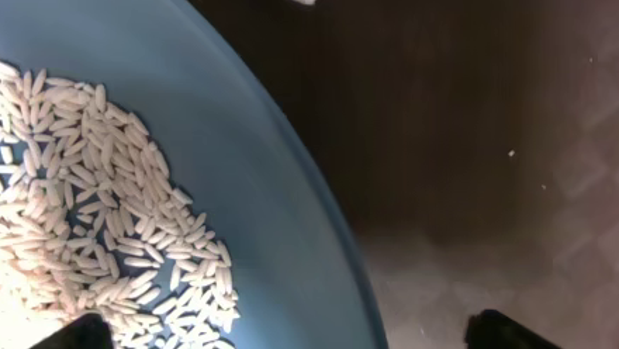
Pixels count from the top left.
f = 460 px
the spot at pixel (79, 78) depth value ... 10.0cm
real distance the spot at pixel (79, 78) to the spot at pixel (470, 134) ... 9.3cm
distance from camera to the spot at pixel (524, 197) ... 11.8cm
